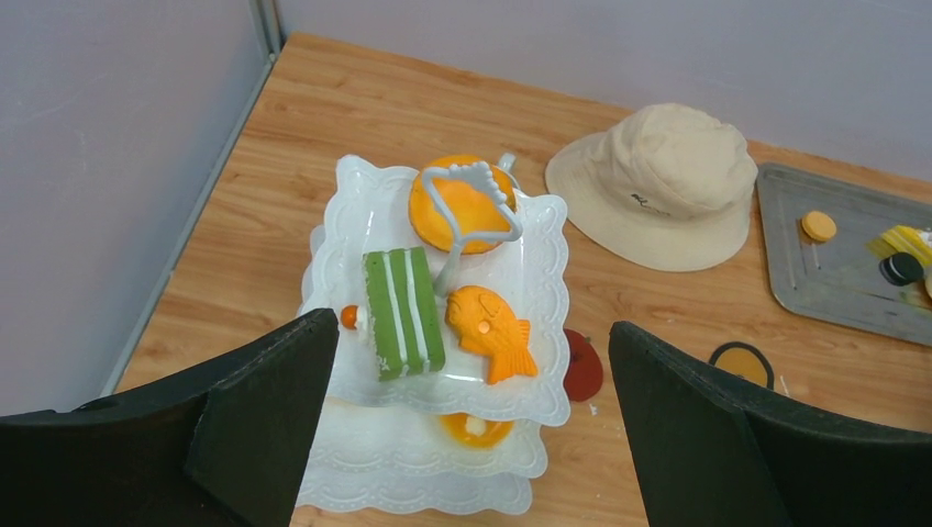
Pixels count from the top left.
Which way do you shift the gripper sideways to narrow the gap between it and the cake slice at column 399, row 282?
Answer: Left
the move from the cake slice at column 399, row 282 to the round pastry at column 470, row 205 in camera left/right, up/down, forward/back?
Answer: 37 millimetres to the right, 42 millimetres up, 21 millimetres forward
